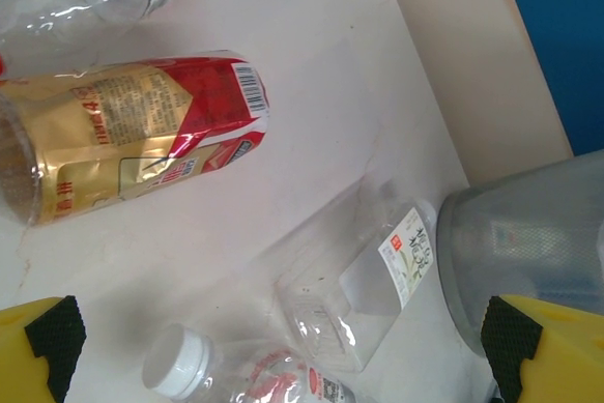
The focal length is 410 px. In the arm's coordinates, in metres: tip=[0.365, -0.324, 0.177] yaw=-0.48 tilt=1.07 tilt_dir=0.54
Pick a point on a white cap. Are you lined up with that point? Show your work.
White cap: pixel (176, 362)
Spot straight below the gripper: (64, 328)
Error right in the image ≈ 0.038 m
Error up in the image ≈ -0.015 m
Image right, in the arm's axes = (cos(yaw), sin(yaw)) = (cos(-0.48), sin(-0.48)) = (0.887, -0.462)
Image up, in the arm's axes = (-sin(yaw), cos(yaw)) = (0.462, 0.887)
Move = error right * image right + error up * image up = 0.038 * (0.887, -0.462) + (-0.015) * (0.462, 0.887) = (0.027, -0.031) m
Goal = tip + move = (0.365, -0.324) + (0.027, -0.031) = (0.392, -0.355) m
Length of the move = sqrt(0.027^2 + (-0.031)^2) = 0.041 m
Lined up (within 0.02 m)? 0.041 >= 0.02, so no
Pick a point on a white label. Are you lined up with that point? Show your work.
White label: pixel (407, 253)
Spot straight below the gripper: (64, 328)
Error right in the image ≈ 0.243 m
Error up in the image ≈ 0.058 m
Image right, in the arm's axes = (cos(yaw), sin(yaw)) = (cos(-0.48), sin(-0.48)) = (0.887, -0.462)
Image up, in the arm's axes = (-sin(yaw), cos(yaw)) = (0.462, 0.887)
Move = error right * image right + error up * image up = 0.243 * (0.887, -0.462) + 0.058 * (0.462, 0.887) = (0.242, -0.061) m
Goal = tip + move = (0.365, -0.324) + (0.242, -0.061) = (0.607, -0.385) m
Length of the move = sqrt(0.242^2 + (-0.061)^2) = 0.250 m
Lined up (within 0.02 m)? 0.250 >= 0.02, so no
